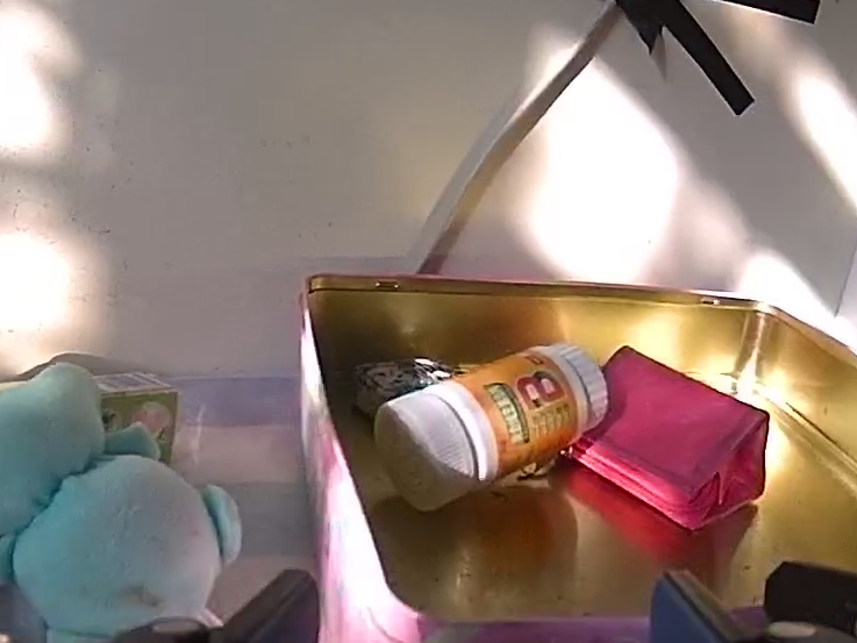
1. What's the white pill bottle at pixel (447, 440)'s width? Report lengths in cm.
It measures about 4.9 cm.
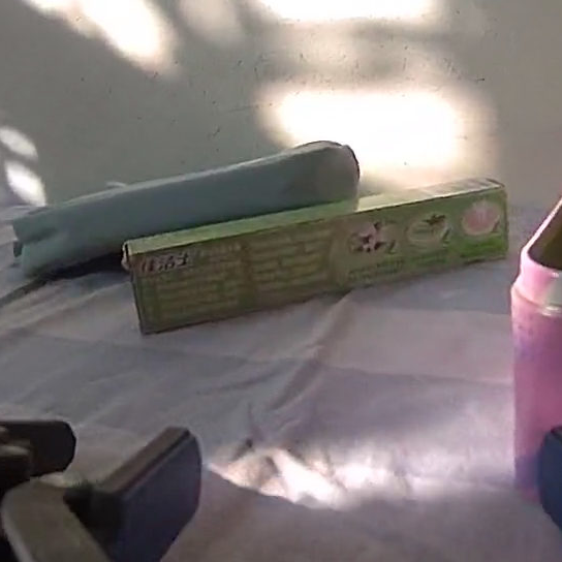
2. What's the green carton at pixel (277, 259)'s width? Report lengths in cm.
It measures about 4.4 cm.
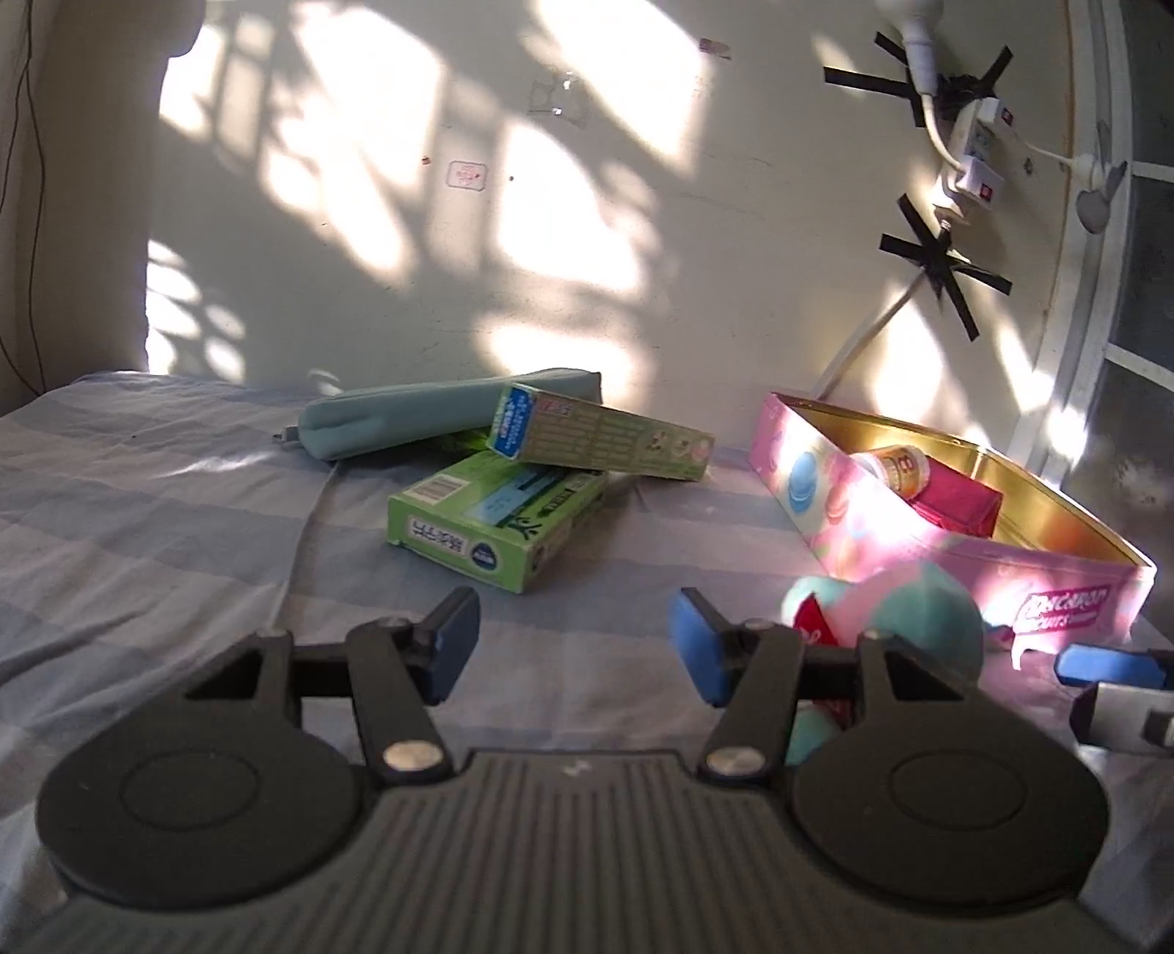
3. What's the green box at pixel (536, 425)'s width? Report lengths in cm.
It measures about 3.9 cm.
